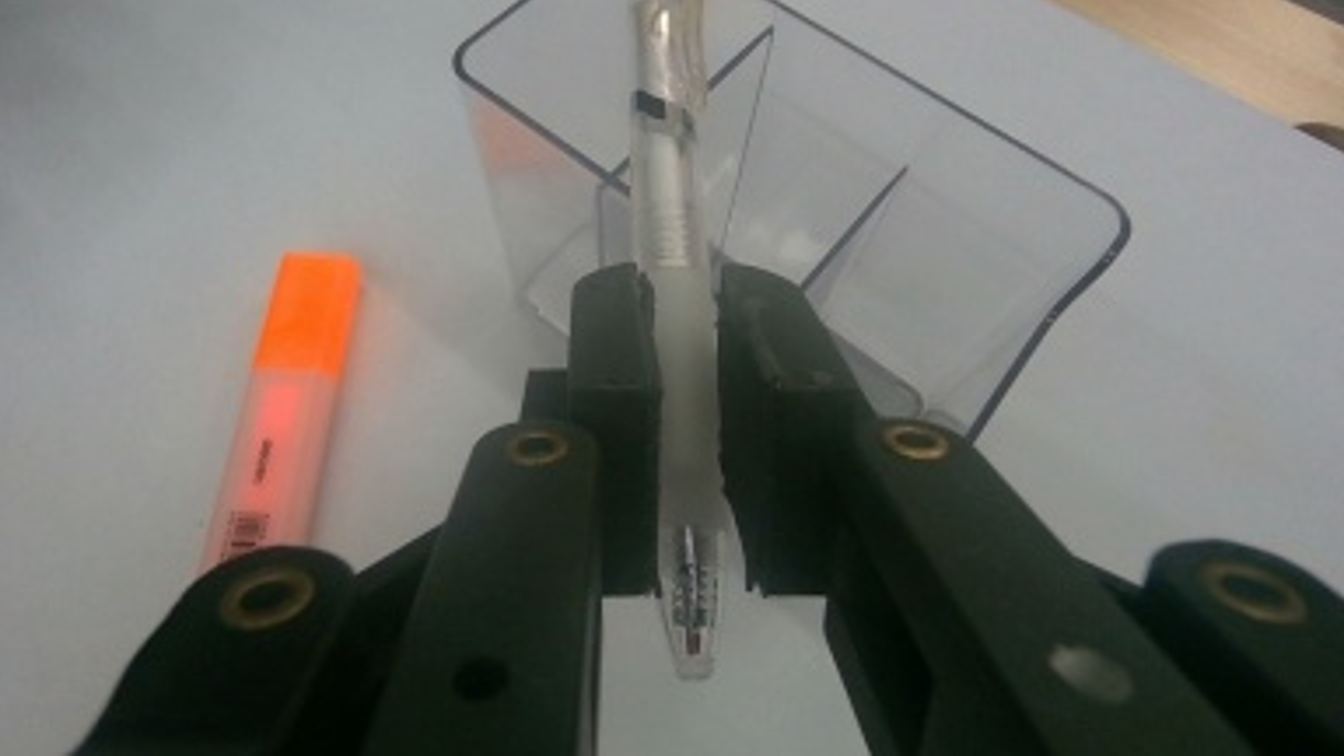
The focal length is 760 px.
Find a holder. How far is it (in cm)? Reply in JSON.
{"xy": [1020, 292], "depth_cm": 17.5}
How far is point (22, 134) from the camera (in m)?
0.272
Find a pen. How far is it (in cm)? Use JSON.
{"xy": [666, 180], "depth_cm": 11.3}
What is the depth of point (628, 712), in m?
0.197
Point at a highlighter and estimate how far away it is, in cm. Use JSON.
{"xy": [292, 397], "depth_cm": 21.6}
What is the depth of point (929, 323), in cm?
21.4
